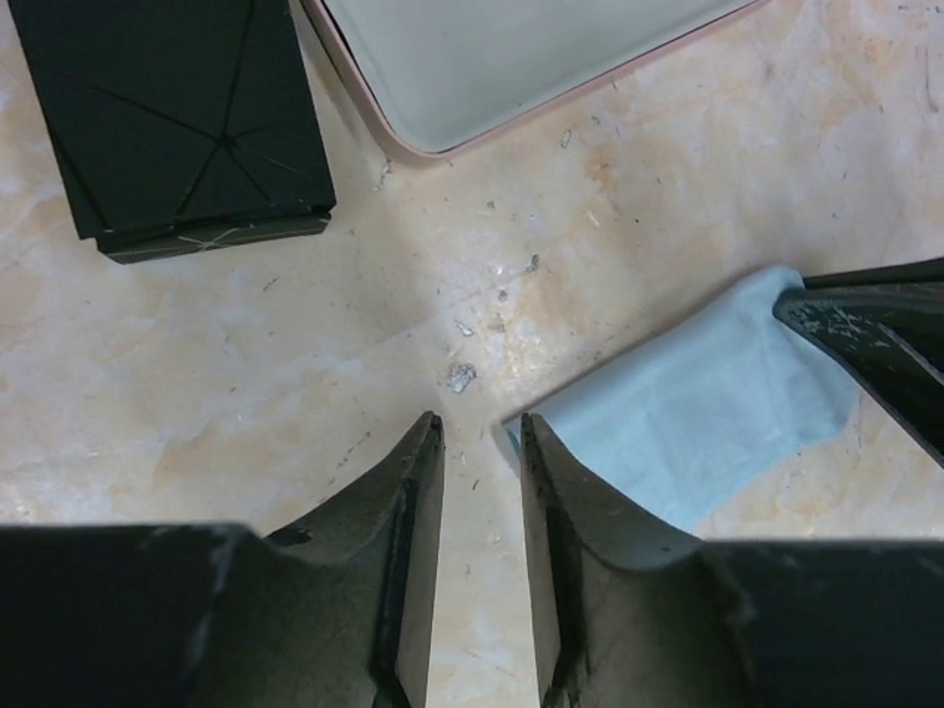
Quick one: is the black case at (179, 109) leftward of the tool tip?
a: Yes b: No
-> a
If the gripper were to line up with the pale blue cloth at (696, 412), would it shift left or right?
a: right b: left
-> a
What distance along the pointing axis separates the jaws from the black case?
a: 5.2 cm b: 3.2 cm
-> b
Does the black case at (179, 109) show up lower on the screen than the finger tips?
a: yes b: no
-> b
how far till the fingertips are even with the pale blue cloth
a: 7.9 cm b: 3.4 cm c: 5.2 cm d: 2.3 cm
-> b
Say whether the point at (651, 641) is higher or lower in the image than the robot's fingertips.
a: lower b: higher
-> a
